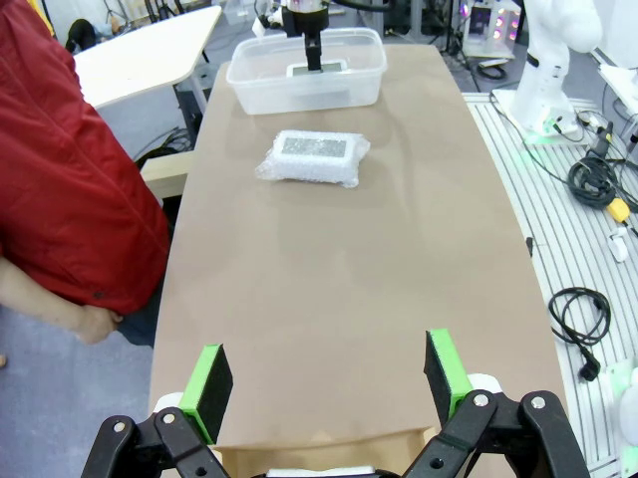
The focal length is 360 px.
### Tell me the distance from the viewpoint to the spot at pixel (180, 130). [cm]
214.8 centimeters.

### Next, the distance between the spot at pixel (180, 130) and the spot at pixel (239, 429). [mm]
2137 millimeters.

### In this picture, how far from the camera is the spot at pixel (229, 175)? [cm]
66.4 centimeters.

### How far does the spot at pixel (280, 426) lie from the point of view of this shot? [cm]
42.9 centimeters.

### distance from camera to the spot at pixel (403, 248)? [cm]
55.1 centimeters.

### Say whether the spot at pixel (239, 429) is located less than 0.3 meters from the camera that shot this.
No.

